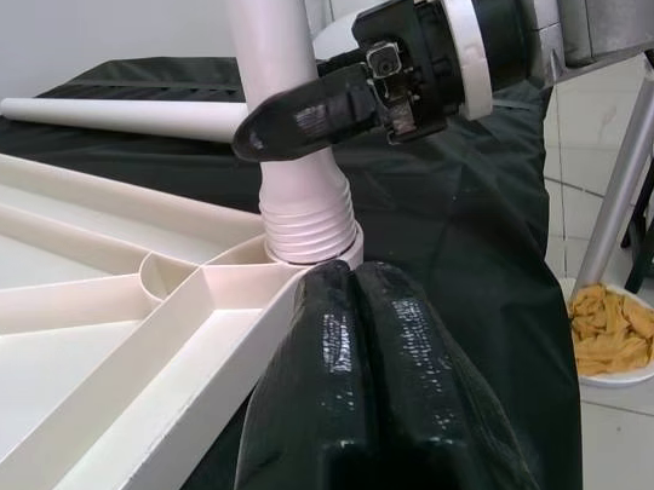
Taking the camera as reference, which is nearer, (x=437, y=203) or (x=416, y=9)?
(x=416, y=9)

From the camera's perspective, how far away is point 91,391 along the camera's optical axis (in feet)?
0.599

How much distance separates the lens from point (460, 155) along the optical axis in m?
0.401

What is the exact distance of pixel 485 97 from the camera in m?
0.200

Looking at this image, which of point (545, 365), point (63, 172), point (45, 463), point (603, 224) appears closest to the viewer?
point (45, 463)

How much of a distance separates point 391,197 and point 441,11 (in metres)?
0.178

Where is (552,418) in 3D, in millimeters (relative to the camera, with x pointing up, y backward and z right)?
(-76, -219, 99)

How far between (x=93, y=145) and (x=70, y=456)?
39.8 cm

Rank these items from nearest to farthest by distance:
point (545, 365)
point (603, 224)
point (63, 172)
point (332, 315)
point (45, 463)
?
point (332, 315), point (45, 463), point (545, 365), point (63, 172), point (603, 224)

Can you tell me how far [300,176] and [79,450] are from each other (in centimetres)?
14.3

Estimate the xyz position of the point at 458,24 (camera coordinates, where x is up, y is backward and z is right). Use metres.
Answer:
(0.083, -0.188, 0.049)

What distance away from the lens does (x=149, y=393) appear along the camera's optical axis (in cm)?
20.2

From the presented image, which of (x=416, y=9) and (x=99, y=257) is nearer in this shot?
(x=416, y=9)

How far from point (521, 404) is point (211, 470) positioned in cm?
13.7

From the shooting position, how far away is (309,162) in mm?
226

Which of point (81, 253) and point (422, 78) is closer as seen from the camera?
point (422, 78)

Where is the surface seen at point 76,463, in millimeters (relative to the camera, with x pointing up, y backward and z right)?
(-81, -178, -92)

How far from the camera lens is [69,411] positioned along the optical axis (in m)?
0.175

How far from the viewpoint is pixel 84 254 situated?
0.304m

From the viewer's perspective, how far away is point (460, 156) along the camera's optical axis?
399 millimetres

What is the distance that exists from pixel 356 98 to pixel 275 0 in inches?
1.99

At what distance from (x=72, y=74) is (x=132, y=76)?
8.6cm

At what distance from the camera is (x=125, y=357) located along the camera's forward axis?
7.68 inches
